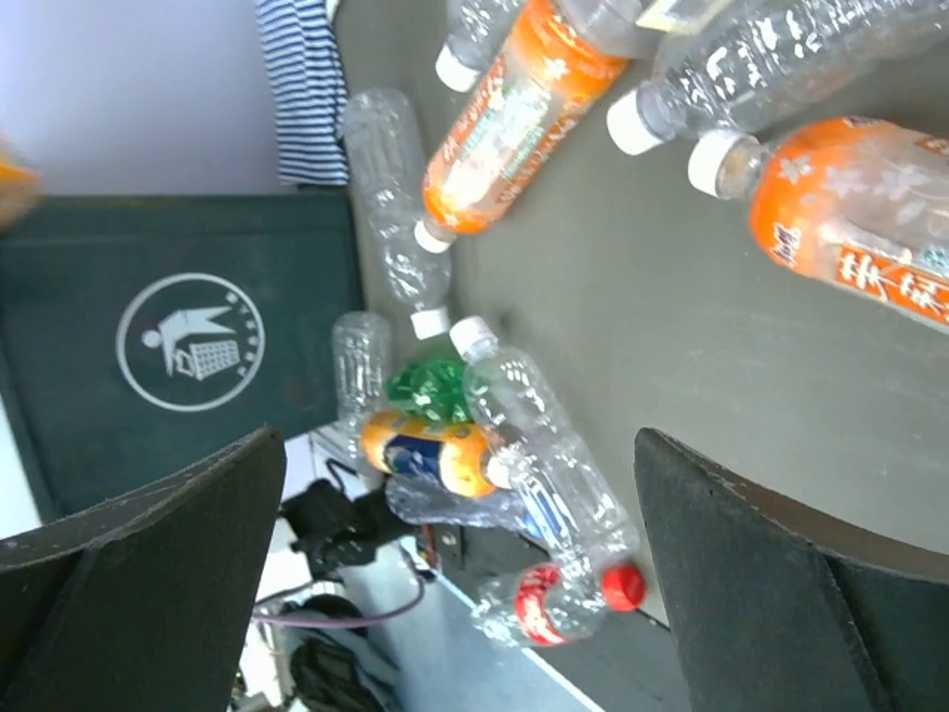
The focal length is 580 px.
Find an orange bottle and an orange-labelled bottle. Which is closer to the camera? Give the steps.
Orange bottle: pixel (555, 67), depth ≈ 31.0 cm
Orange-labelled bottle: pixel (848, 196), depth ≈ 21.5 cm
Depths: 21.5 < 31.0
Answer: orange-labelled bottle
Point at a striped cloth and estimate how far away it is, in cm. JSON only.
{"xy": [301, 55], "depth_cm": 63.2}
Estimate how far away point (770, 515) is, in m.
0.090
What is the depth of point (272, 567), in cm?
55.1
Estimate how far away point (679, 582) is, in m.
0.117
